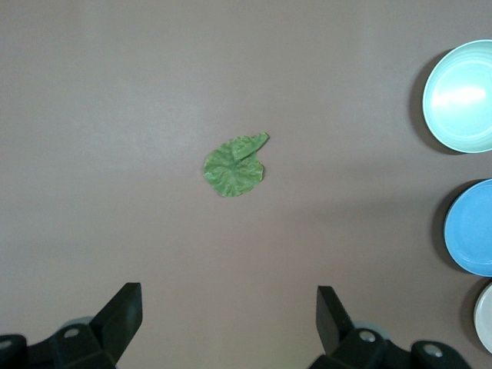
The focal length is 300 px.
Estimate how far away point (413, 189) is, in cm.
58.3
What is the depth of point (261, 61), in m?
0.56
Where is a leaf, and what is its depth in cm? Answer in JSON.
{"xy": [233, 169], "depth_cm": 58.5}
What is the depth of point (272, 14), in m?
0.55
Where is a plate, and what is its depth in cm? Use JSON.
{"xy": [457, 101], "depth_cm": 55.1}
